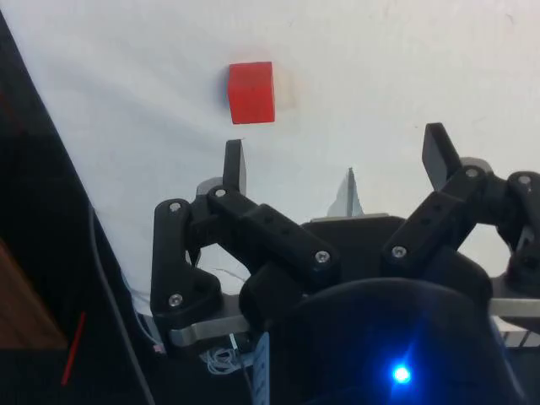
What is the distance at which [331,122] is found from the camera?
647 millimetres

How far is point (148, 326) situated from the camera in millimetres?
1014

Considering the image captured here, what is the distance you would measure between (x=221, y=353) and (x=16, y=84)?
3.251 ft

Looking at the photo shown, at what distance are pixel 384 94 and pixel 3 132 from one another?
1.33 m

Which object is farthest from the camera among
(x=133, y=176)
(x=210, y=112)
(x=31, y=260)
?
(x=31, y=260)

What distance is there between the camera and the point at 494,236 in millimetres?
799

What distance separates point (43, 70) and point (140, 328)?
599 millimetres

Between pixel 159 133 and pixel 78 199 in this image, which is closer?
pixel 159 133

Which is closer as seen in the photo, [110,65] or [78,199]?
[110,65]

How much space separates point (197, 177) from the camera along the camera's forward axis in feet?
2.36

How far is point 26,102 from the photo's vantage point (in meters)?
1.51

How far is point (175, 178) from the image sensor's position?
722 mm

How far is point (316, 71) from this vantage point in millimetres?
595

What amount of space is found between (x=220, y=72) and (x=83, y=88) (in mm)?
168

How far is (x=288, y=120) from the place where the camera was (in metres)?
0.65

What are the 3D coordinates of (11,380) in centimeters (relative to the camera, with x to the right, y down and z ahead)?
(-55.5, 35.9, 110.2)

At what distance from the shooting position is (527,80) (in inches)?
23.65

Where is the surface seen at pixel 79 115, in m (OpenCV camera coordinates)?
(-0.240, -0.121, 0.648)

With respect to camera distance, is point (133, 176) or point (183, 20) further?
point (133, 176)

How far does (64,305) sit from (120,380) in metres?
0.21

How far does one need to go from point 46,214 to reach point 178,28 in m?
0.92

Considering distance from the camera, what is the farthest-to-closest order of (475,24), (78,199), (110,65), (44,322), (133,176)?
(78,199), (44,322), (133,176), (110,65), (475,24)

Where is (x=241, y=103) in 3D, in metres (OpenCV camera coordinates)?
(-0.033, -0.120, 0.568)
